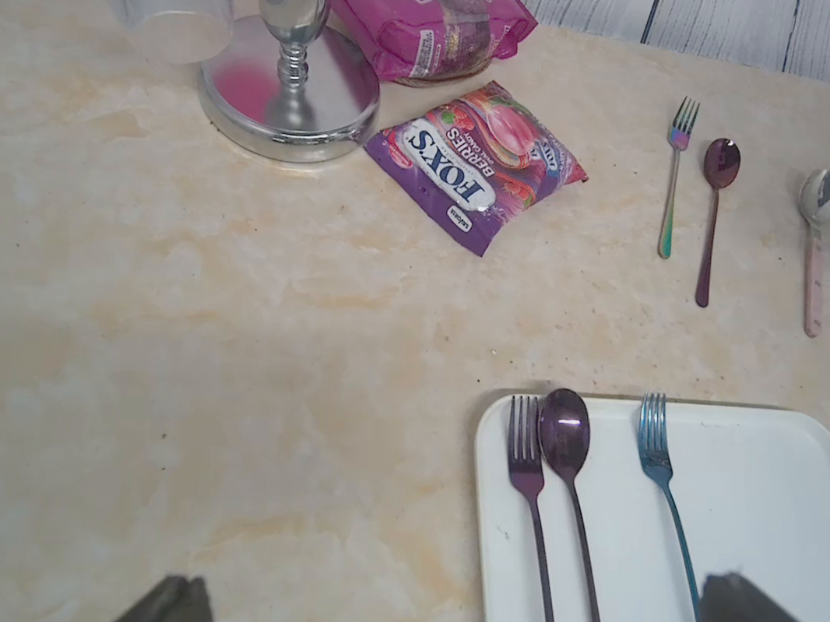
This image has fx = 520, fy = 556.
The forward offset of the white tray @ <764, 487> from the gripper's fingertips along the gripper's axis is 0.213 m.
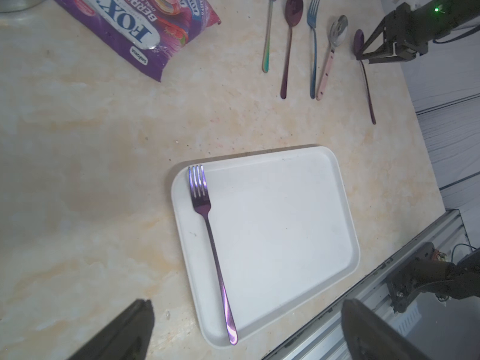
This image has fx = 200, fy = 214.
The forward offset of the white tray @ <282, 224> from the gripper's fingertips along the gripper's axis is 0.195 m.
